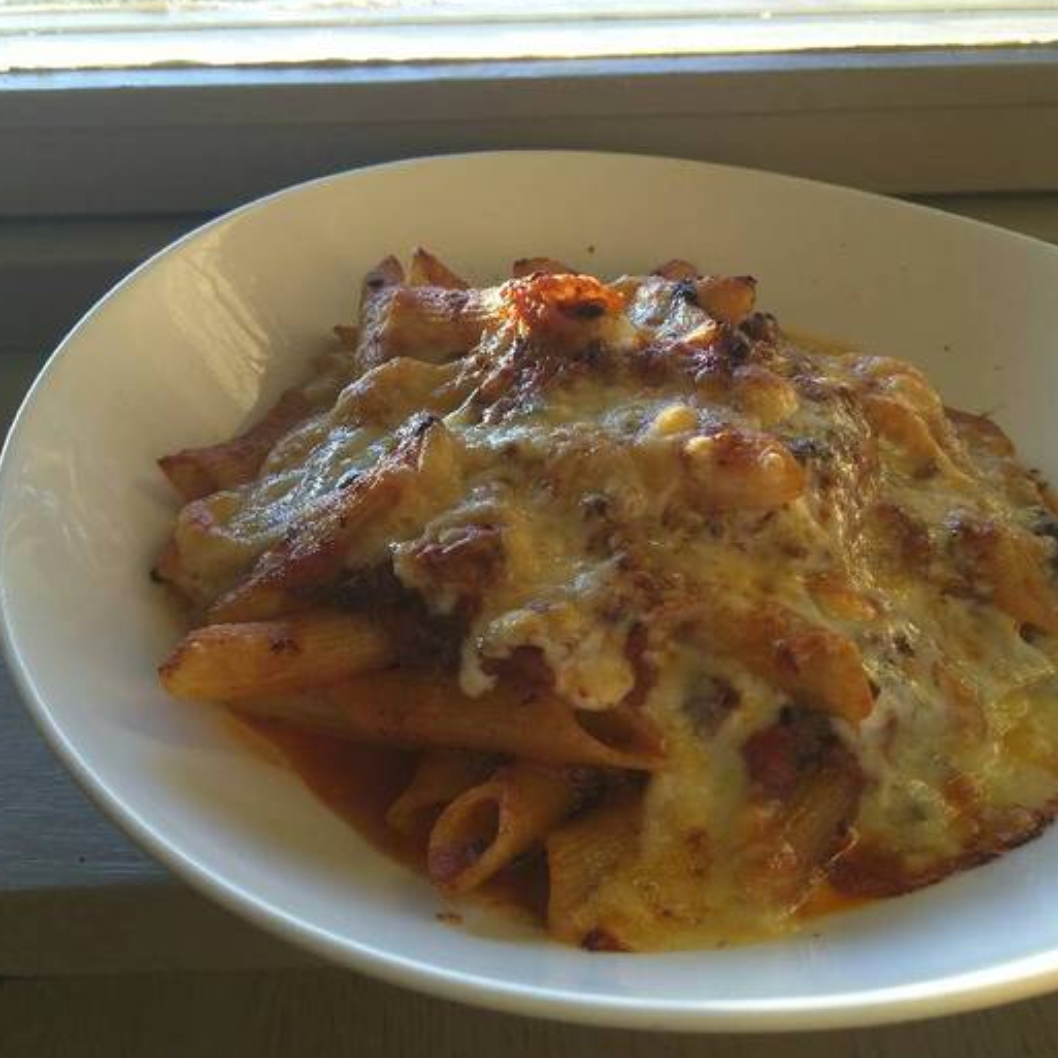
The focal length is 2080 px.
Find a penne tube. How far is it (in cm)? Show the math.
Pixel: (465, 720)
Edges: (238, 700), (663, 741)
Size in pixels = √((663 - 238)² + (741 - 700)²) = 427 px
Actual size ≈ 5.3 cm
Distance from the camera = focal length × actual size / size in pixels = 2080 × 5.3 / 427 = 25.8 cm
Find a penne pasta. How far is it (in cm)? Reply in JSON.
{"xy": [648, 603], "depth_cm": 25.0}
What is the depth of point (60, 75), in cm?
34.3
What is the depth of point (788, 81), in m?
0.34
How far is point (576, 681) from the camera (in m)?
0.25
